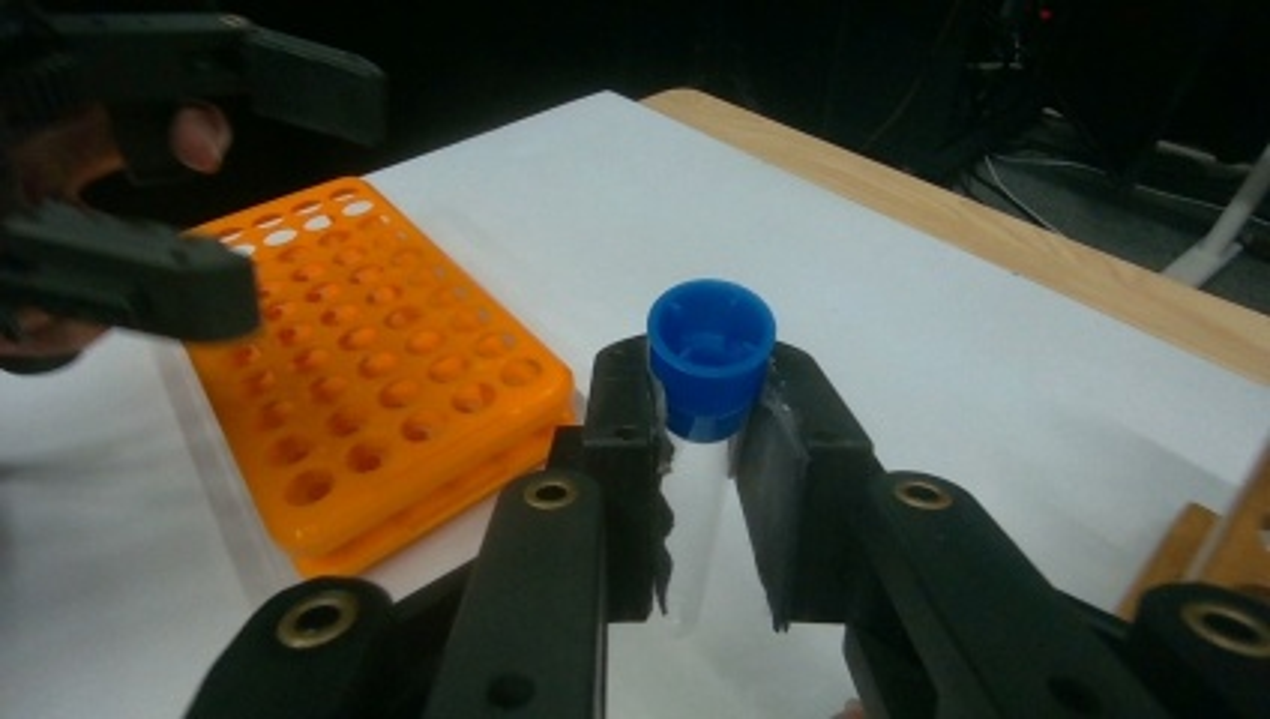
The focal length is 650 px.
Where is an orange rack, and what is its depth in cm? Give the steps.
Pixel: (390, 396)
Edges: (224, 433), (474, 284)
Span in the image = sqrt((474 - 224)^2 + (433 - 284)^2) = 291 px
Real span: about 12.2 cm
Depth = focal length * real span / span in the image = 650 * 12.2 / 291 = 27.3 cm
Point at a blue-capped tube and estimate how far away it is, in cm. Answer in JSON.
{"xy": [711, 322], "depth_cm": 7.7}
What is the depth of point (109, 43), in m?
0.17
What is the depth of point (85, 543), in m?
0.28
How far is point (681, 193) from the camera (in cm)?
47.3
